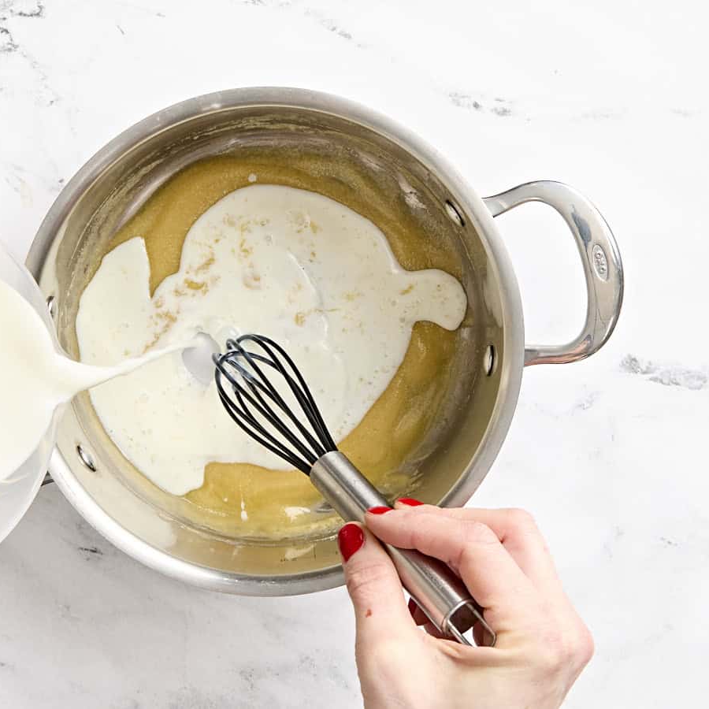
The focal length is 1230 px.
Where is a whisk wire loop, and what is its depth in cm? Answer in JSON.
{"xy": [271, 402], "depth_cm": 66.1}
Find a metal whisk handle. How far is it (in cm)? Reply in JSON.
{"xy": [406, 562], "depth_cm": 51.5}
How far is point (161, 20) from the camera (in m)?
0.629
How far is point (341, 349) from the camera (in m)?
0.661
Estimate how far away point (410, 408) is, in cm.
66.3
